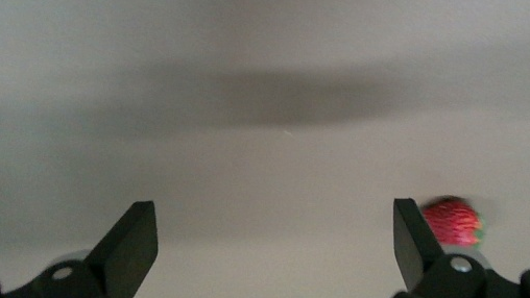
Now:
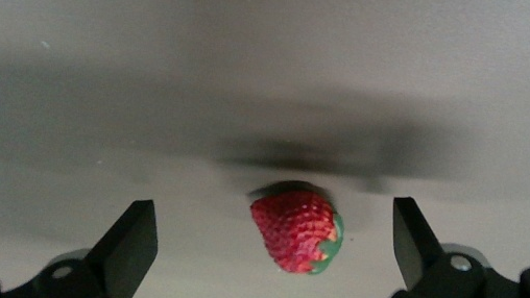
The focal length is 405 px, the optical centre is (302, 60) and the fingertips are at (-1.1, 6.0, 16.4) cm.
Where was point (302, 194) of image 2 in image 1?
[451, 202]
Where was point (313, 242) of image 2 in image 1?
[467, 231]
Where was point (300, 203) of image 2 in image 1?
[453, 208]
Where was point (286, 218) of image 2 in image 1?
[446, 218]
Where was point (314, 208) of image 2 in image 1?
[462, 210]
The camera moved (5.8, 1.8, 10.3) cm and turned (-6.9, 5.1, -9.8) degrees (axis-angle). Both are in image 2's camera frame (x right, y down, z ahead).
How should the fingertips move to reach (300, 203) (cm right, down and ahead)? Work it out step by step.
Same point in image 1: (453, 208)
Lens distortion: small
Without the rotation = (453, 208) rotated by (6.9, -5.1, 9.8) degrees = (387, 171)
Disparity in x = 387 − 300 = 87 px
Pixels from centre = 387 − 302 = 85 px
Depth = (focal length × move right − pixels from centre × move ahead) / disparity = (405 × 5.8 − 85 × 10.3) / 87 = (2349 − 875.5) / 87 = 1473.5 / 87 = 16.9 cm
Right of the camera = (x − centre x) × depth / focal length = (300 − 302) × 16.9 / 405 = -0.1 cm
Down from the camera = (y − centre y) × depth / focal length = (203 − 60) × 16.9 / 405 = 6.0 cm
Offset = (right, down, depth) − fingertips = (-0.1, 6.0, 16.9) − (-1.1, 6.0, 16.4) = (1.0, 0.0, 0.5) cm
Is that point where the fingertips would close? maybe
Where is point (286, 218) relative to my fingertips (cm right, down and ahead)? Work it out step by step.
Same point in image 1: (446, 218)
Lens distortion: small
Without the rotation = (446, 218) rotated by (6.9, -5.1, 9.8) degrees = (379, 179)
Disparity in x = 379 − 286 = 93 px
Pixels from centre = 379 − 302 = 77 px
Depth = (focal length × move right − pixels from centre × move ahead) / disparity = (405 × 5.8 − 77 × 10.3) / 93 = (2349 − 793.1) / 93 = 1555.9 / 93 = 16.7 cm
Right of the camera = (x − centre x) × depth / focal length = (286 − 302) × 16.7 / 405 = -0.7 cm
Down from the camera = (y − centre y) × depth / focal length = (218 − 60) × 16.7 / 405 = 6.5 cm
Offset = (right, down, depth) − fingertips = (-0.7, 6.5, 16.7) − (-1.1, 6.0, 16.4) = (0.4, 0.5, 0.3) cm
Is that point where the fingertips would close? yes
